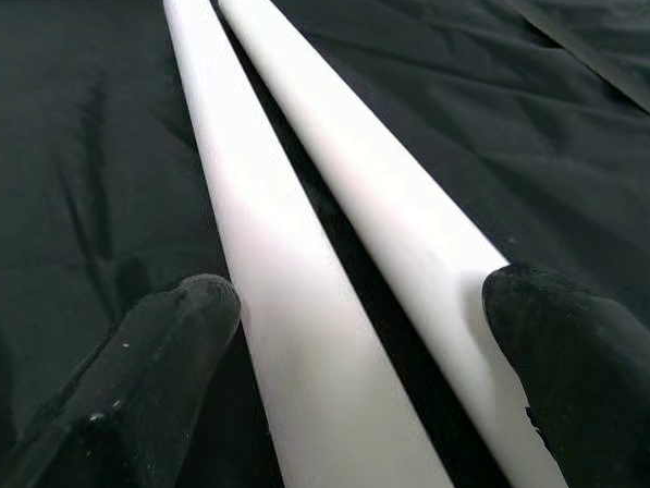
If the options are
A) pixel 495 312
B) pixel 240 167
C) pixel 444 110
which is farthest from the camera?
pixel 444 110

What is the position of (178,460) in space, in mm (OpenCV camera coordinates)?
(-25, 37, 74)

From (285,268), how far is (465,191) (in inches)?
3.67

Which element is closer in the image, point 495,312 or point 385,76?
point 495,312

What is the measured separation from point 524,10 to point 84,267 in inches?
11.57

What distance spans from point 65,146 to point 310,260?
4.87 inches

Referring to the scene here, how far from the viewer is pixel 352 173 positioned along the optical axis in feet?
0.48

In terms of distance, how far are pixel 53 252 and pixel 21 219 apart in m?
0.02

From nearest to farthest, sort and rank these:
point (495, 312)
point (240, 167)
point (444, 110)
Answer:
point (495, 312) < point (240, 167) < point (444, 110)

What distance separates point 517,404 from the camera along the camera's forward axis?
88 millimetres

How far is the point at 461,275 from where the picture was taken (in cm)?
10.8

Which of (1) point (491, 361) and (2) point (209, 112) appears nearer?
(1) point (491, 361)

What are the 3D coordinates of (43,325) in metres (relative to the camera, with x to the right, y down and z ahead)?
(-0.079, 0.023, 0.122)

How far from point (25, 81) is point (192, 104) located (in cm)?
9.6

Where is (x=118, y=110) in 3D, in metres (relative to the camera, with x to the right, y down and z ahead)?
(-0.092, -0.059, 0.194)

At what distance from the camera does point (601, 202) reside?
6.54 inches

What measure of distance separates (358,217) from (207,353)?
0.231 ft

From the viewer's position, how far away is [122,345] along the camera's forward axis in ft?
0.21

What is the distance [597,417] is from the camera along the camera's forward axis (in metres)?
0.06

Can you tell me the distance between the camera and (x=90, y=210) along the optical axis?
153 millimetres

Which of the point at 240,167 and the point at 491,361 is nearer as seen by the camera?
the point at 491,361

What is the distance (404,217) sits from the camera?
0.13 m

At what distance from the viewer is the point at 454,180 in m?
0.18
